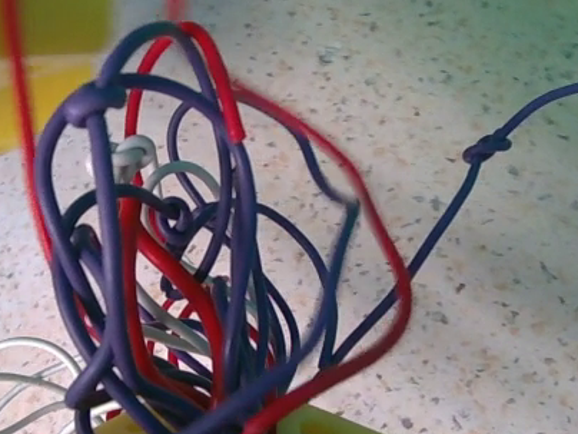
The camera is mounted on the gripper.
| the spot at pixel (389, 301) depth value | 19.0 cm |
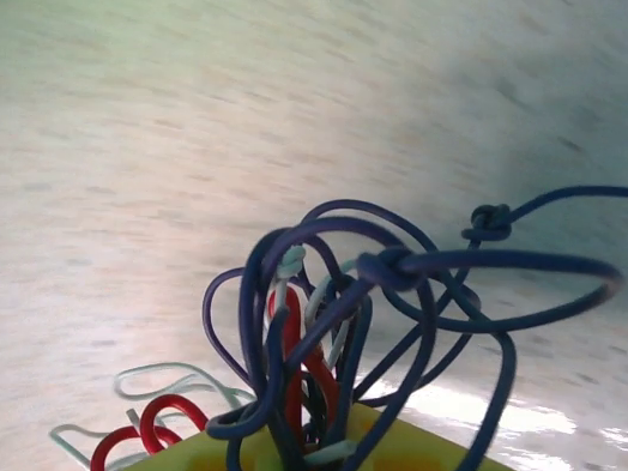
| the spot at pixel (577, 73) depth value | 10.9 cm |
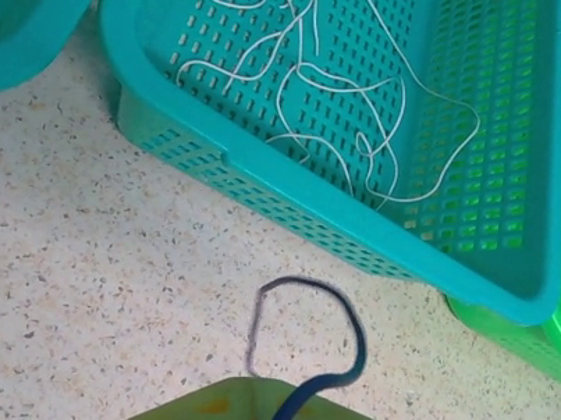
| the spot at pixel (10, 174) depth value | 24.6 cm |
